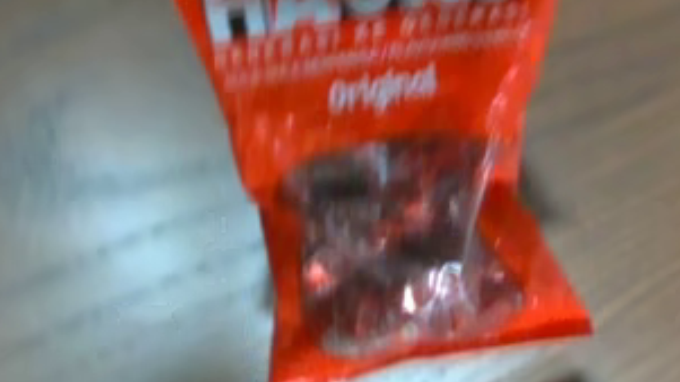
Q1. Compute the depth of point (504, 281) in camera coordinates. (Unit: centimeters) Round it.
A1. About 23 cm.

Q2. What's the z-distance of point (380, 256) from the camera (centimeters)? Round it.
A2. 22 cm or so.

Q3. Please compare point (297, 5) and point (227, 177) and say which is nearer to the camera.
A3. It's point (297, 5).

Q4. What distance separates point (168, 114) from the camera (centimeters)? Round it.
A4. Looks like 23 cm.

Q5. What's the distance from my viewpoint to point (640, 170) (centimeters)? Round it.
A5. Its depth is about 26 cm.

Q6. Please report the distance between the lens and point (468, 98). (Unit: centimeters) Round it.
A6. 20 cm or so.

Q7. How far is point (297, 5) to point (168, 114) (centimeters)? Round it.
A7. Looks like 6 cm.

